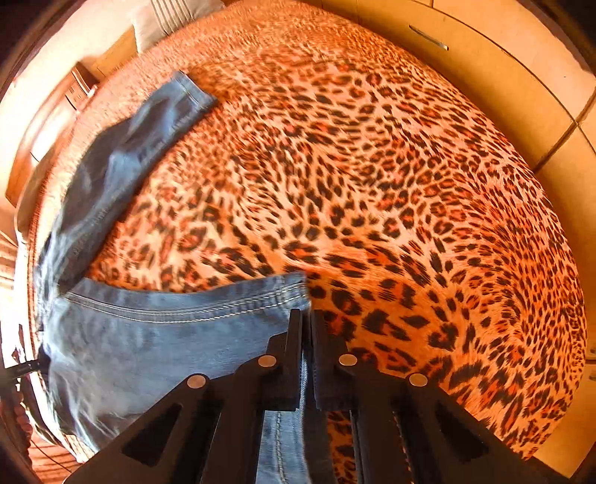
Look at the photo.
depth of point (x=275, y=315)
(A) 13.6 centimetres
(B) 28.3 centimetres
A
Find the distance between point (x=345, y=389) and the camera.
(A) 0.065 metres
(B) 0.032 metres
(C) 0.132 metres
A
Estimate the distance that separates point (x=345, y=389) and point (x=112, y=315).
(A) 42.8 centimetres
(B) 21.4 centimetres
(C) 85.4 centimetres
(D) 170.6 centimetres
B
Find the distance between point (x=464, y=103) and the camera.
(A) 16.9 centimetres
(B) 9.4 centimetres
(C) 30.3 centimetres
A
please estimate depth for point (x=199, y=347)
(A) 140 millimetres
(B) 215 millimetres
A
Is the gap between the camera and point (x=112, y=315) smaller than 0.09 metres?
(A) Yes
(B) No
B
